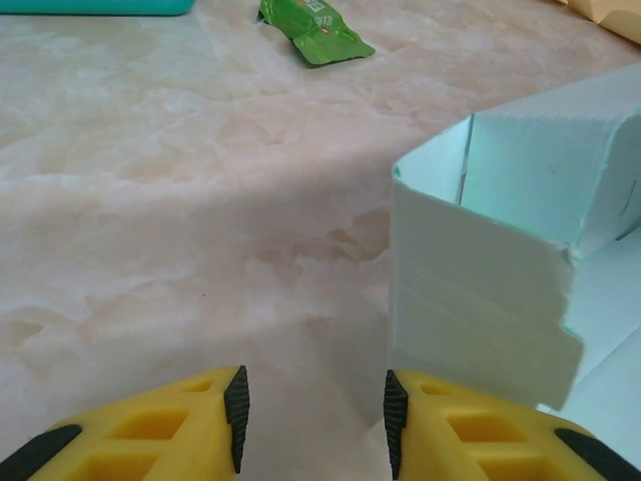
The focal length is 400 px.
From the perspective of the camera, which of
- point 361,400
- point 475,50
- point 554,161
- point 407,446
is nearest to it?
point 407,446

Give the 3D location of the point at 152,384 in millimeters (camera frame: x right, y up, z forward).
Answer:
(-57, -50, 138)

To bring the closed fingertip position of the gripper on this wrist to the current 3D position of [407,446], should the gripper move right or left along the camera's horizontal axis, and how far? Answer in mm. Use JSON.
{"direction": "right", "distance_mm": 17}

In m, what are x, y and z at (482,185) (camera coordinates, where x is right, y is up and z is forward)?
(0.049, 0.017, 0.113)

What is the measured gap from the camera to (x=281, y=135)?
0.225 meters

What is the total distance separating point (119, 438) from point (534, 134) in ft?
0.361

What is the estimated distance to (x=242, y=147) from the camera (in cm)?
21.4

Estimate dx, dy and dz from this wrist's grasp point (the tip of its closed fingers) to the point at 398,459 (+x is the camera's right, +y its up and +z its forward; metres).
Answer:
(0.017, -0.011, -0.012)

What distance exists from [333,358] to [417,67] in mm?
239

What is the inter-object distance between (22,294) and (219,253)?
7.5 centimetres

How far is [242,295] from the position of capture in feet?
0.539

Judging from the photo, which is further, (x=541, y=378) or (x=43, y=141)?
(x=43, y=141)

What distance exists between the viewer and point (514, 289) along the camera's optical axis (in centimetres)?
7.4

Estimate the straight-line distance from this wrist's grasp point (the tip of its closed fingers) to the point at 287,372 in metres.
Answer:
0.059

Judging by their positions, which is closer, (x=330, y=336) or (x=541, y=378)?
(x=541, y=378)

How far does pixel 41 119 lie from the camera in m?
0.198

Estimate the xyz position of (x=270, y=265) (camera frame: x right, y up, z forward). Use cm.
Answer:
(-1.9, -0.9, 17.5)

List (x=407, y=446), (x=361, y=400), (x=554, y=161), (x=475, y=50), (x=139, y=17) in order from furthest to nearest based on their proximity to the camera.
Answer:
(x=475, y=50) > (x=139, y=17) > (x=361, y=400) > (x=554, y=161) > (x=407, y=446)

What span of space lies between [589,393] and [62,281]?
22.3 cm

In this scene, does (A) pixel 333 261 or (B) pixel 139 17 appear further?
(B) pixel 139 17

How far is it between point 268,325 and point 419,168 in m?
0.091

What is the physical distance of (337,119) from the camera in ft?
0.797

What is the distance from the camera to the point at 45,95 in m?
0.208

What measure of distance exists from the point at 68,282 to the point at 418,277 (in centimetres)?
13.5

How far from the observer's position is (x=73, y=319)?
14.6 cm

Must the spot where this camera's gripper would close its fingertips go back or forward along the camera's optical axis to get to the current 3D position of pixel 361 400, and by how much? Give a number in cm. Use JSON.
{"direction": "forward", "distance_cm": 5.5}

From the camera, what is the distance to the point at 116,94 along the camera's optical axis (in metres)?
0.219
